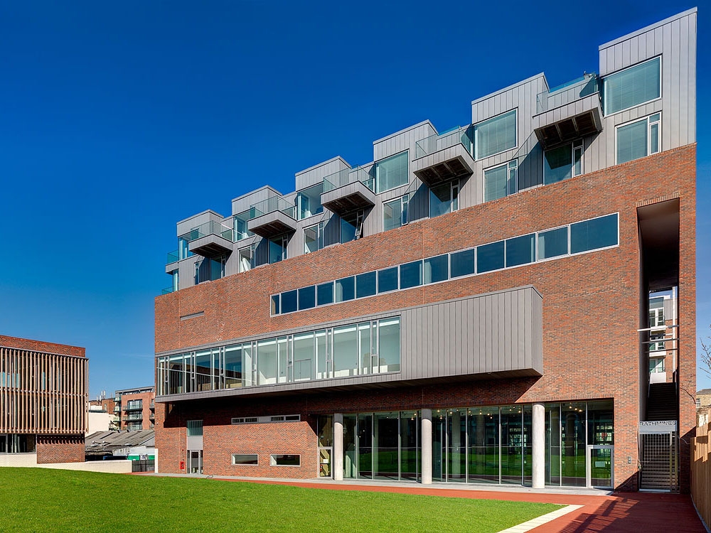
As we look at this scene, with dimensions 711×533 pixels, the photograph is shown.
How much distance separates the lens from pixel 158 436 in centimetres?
3862

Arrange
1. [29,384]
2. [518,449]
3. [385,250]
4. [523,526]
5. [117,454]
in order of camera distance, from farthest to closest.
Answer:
[117,454] → [29,384] → [385,250] → [518,449] → [523,526]

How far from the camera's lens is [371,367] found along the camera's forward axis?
2653 cm

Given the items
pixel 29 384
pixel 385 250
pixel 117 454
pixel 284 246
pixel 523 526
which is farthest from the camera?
pixel 117 454

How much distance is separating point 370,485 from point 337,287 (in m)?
9.87

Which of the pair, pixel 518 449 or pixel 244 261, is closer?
pixel 518 449

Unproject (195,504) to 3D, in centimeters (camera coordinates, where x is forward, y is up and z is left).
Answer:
(1485, -597, 399)

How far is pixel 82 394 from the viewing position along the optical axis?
48.9 meters

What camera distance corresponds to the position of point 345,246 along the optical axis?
31.1 meters

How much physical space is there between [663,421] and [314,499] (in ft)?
41.2

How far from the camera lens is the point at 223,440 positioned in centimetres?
3447

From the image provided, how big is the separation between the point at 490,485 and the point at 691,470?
25.1 feet

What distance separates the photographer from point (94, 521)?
39.1 ft

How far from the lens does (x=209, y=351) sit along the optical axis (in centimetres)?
3431

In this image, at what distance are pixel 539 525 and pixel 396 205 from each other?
814 inches

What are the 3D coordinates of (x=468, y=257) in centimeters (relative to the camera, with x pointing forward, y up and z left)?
(2633, 39, -500)

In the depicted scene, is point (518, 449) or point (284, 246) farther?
point (284, 246)

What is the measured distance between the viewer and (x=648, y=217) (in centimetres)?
2319

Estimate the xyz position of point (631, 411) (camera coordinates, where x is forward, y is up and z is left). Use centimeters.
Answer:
(2108, -516, -981)

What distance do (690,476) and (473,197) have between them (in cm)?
1502

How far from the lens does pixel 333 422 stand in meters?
30.3

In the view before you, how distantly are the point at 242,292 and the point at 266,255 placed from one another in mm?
3215

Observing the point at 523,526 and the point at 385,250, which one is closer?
the point at 523,526
